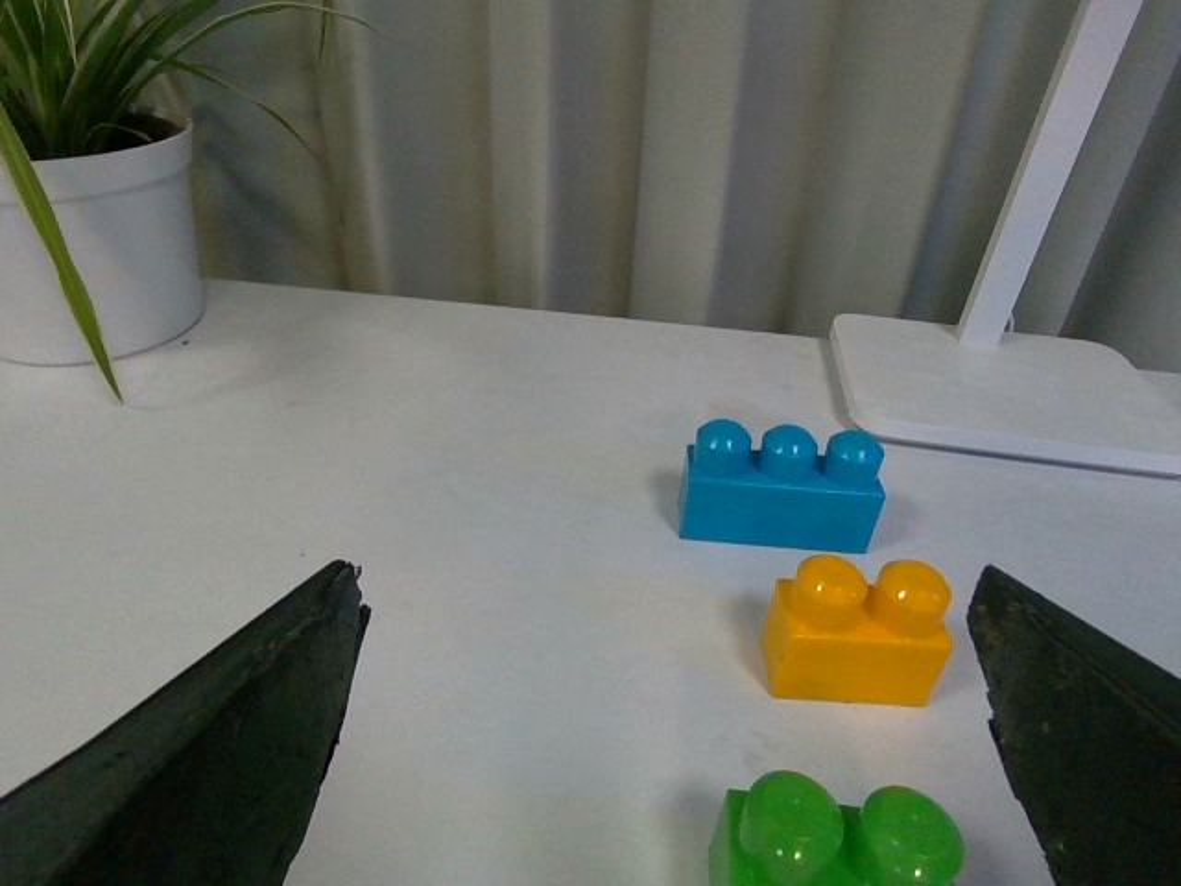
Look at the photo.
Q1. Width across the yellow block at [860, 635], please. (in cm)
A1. It measures about 7.2 centimetres.

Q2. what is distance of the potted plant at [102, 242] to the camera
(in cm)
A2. It's about 45.7 centimetres away.

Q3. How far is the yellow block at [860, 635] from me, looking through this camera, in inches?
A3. I'd say 11.2 inches.

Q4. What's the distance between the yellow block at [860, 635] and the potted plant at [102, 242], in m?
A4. Estimated: 0.490 metres.

